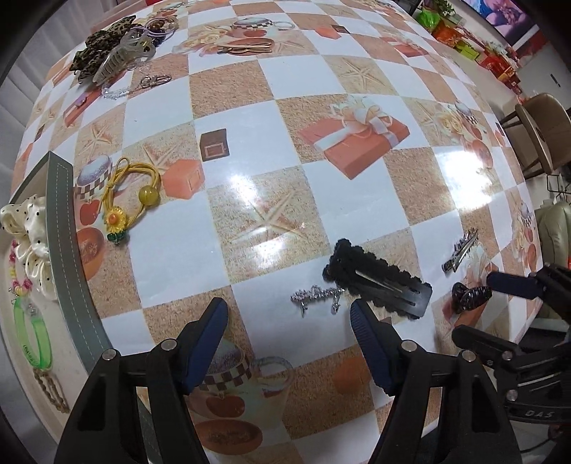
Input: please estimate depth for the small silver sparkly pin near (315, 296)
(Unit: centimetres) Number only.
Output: 13.4
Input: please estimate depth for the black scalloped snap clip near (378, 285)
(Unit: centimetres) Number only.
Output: 13.5
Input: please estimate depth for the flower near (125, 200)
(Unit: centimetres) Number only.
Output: 12.8
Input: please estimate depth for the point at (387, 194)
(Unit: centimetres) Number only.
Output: 15.0
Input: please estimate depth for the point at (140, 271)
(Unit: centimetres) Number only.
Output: 12.4
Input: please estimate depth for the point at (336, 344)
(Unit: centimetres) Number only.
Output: 13.1
